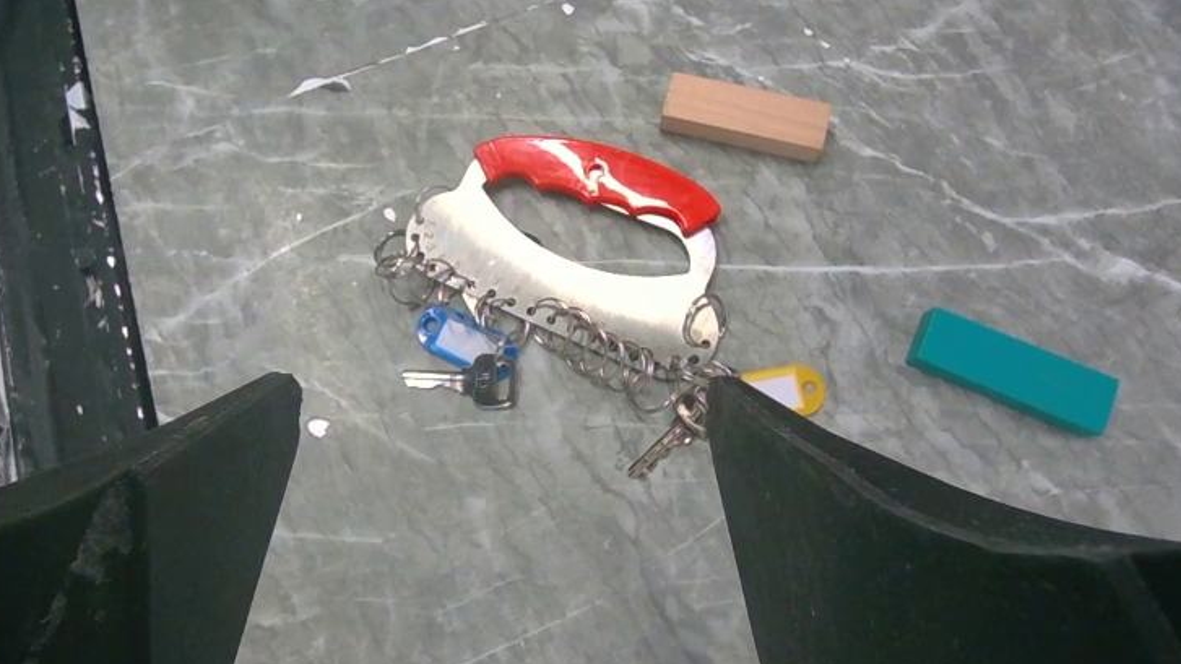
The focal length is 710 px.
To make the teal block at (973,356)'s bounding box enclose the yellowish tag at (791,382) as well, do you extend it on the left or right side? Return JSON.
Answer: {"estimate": "left"}
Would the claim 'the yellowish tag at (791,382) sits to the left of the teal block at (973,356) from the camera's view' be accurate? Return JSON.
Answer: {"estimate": "yes"}
